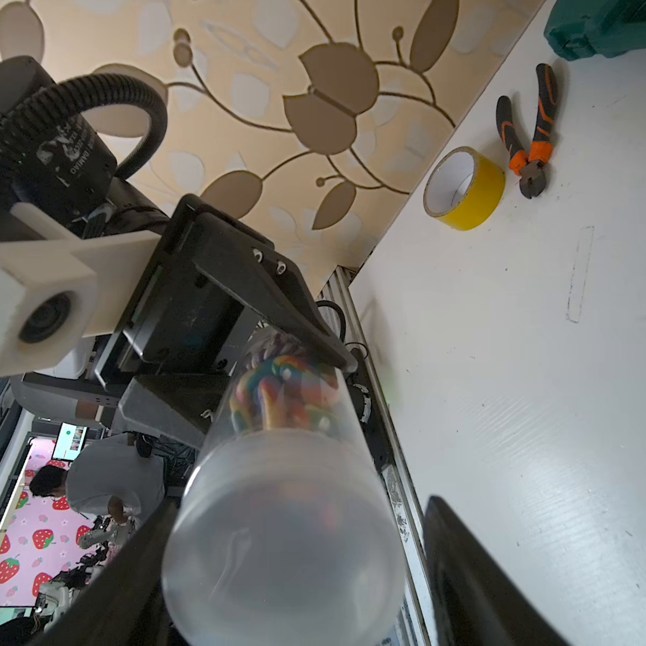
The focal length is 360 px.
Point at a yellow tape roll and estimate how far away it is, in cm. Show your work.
Pixel: (464, 187)
Edges: (433, 169), (493, 211)
Size in pixels = sqrt((493 - 433)^2 + (211 - 169)^2) = 73 px
Actual size: about 10.0 cm
Distance from the camera = focal length * actual size / size in pixels = 360 * 10.0 / 73 = 49.3 cm
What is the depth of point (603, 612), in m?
0.27
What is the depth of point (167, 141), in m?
0.60
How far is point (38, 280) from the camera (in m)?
0.09
